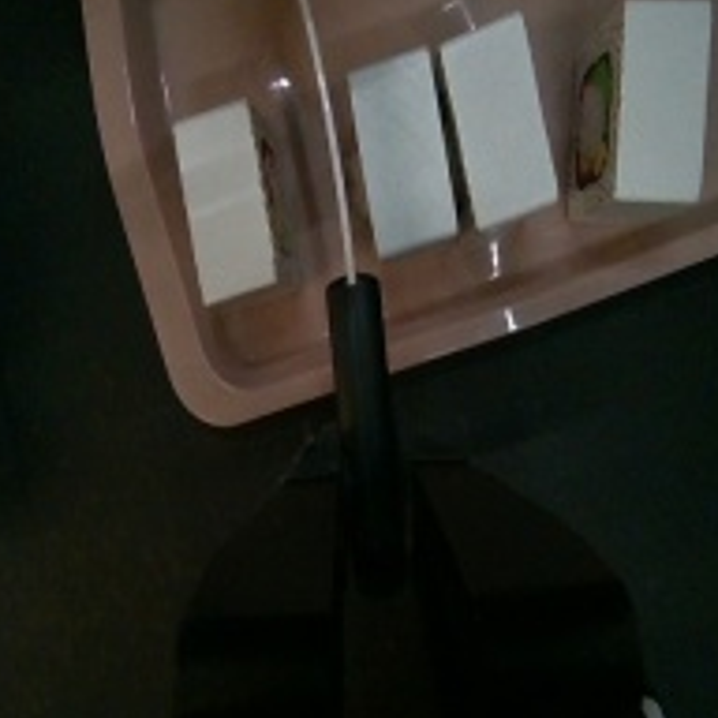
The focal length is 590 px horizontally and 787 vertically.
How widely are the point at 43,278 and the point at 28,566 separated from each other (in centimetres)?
7.2

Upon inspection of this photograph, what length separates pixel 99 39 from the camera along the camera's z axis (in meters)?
0.175

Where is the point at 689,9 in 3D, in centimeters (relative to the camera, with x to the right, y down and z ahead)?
(8.3, -6.5, 14.9)

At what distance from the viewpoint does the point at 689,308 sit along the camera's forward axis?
0.611 feet

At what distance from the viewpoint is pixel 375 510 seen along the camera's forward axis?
11.5cm

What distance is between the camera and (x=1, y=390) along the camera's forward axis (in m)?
0.192

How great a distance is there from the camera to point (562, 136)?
0.604 ft

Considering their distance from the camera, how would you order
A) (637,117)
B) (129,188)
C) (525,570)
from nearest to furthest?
(525,570), (637,117), (129,188)

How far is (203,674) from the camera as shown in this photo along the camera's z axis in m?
0.070

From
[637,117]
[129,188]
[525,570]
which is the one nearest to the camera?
[525,570]

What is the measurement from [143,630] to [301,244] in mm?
108

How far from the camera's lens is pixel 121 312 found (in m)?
0.190

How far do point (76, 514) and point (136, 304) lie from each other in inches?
2.21

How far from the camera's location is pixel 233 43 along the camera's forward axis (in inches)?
7.39

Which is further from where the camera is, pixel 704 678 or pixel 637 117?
pixel 704 678

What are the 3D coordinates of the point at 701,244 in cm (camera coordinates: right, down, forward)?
(10.1, -2.5, 17.5)

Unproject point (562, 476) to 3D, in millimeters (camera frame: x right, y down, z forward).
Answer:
(65, 28, 187)

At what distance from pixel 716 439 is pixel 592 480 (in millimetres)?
40

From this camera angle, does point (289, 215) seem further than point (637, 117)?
Yes

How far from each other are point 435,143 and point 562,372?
0.242 ft

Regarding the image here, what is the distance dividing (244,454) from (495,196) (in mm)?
97

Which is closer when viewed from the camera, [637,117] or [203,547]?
[637,117]

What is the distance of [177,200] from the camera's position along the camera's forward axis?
0.598 ft
